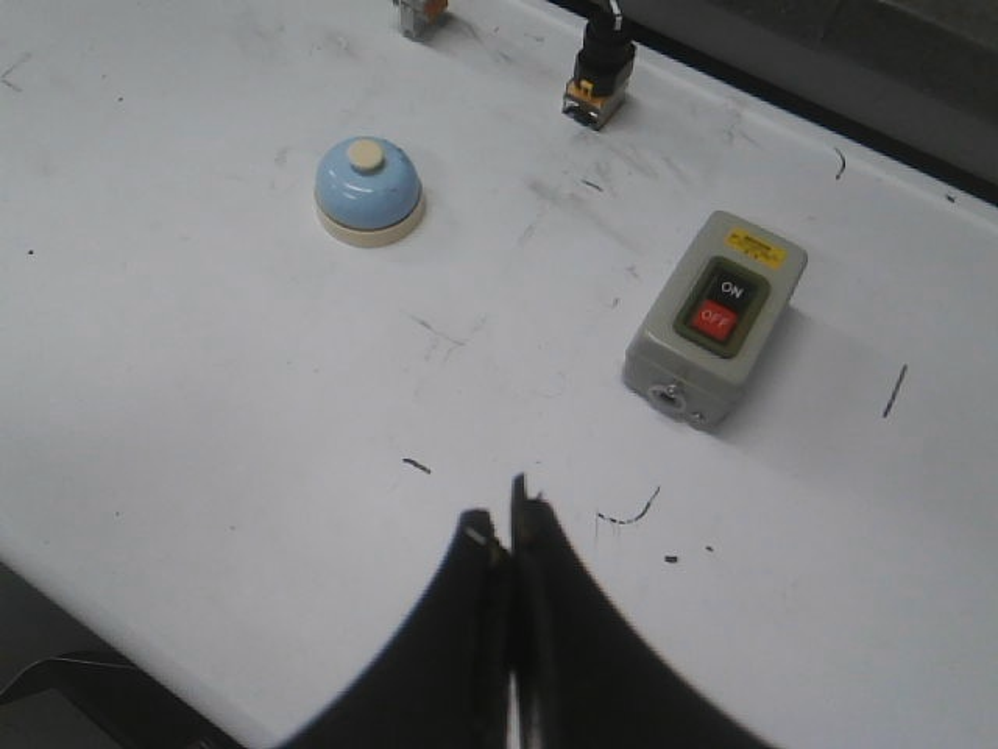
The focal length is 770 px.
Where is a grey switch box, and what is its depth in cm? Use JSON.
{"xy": [694, 351], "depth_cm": 36.1}
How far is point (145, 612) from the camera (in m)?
0.335
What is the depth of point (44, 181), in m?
0.444
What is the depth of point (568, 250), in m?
0.448
